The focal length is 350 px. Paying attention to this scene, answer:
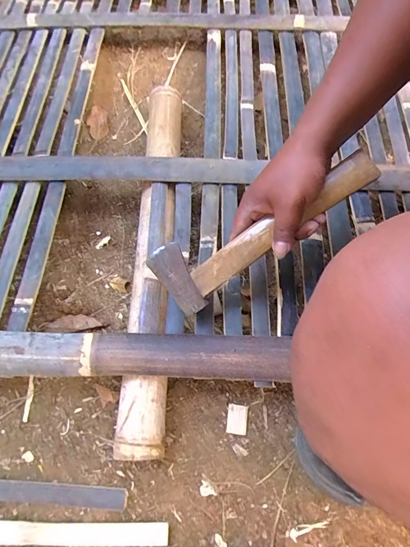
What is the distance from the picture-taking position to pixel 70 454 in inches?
17.49

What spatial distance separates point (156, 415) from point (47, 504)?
16.8cm

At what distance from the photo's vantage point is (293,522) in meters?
0.407

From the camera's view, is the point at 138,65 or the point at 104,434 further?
the point at 138,65

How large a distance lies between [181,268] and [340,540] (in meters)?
0.364

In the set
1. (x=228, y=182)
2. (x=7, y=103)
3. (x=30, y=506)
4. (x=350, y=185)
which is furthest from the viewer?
(x=7, y=103)

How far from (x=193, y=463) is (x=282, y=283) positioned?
0.258 meters

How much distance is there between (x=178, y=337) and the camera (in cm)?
42.6

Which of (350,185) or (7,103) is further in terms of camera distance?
(7,103)

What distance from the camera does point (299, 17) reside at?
71.6cm

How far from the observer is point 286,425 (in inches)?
18.18

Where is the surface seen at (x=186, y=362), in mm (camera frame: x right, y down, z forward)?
(-22, 106, 413)

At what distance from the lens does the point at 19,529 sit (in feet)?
1.331

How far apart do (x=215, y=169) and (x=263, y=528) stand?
48.2 cm

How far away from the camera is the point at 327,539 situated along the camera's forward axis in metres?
0.400

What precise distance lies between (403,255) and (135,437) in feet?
1.200

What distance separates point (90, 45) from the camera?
2.255 ft

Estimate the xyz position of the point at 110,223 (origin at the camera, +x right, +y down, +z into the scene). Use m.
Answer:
(-0.159, -0.084, 0.583)

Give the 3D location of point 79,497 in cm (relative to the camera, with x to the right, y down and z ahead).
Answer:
(-15.2, 27.2, 42.0)

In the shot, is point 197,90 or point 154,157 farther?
point 197,90

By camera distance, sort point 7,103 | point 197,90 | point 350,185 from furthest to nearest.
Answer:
point 197,90, point 7,103, point 350,185

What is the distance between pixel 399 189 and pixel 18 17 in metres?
0.838

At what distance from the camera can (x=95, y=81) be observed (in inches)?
26.34
